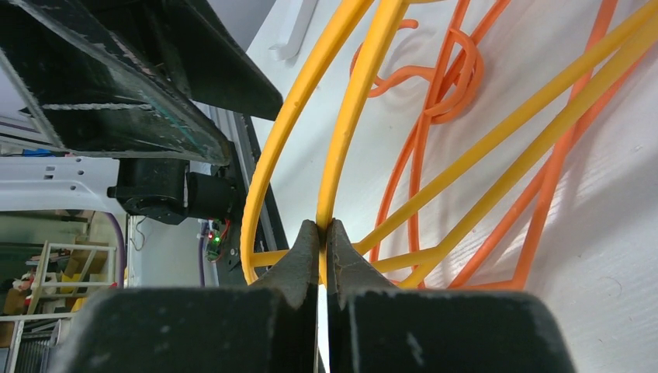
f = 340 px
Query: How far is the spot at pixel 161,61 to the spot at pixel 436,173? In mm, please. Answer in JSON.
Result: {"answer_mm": 198}
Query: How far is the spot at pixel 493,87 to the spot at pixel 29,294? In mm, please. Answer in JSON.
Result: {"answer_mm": 4962}
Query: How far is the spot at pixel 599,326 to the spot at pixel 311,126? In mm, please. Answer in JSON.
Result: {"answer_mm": 304}
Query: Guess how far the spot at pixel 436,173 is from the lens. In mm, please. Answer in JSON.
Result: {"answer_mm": 257}
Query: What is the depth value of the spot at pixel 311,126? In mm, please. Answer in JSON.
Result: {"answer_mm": 388}
